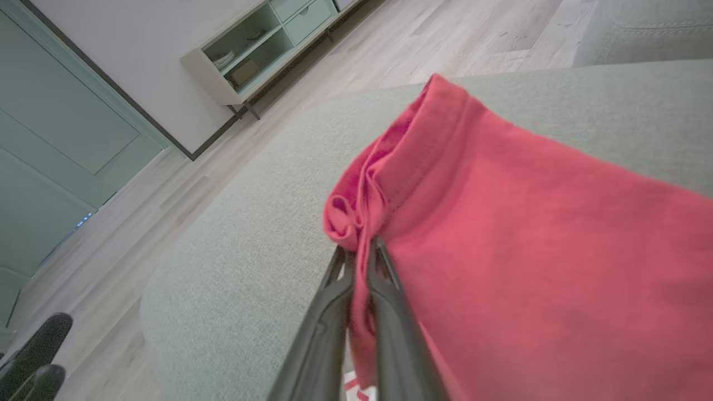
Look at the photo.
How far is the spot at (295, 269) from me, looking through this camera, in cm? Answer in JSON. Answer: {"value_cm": 25.8}
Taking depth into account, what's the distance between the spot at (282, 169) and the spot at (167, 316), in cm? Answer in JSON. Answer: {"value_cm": 25.6}
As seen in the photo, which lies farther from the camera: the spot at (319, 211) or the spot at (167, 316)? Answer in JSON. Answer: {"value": "spot at (167, 316)"}
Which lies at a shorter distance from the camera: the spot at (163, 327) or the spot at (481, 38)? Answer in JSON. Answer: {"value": "spot at (163, 327)"}
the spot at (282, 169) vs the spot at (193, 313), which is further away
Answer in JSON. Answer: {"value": "spot at (282, 169)"}
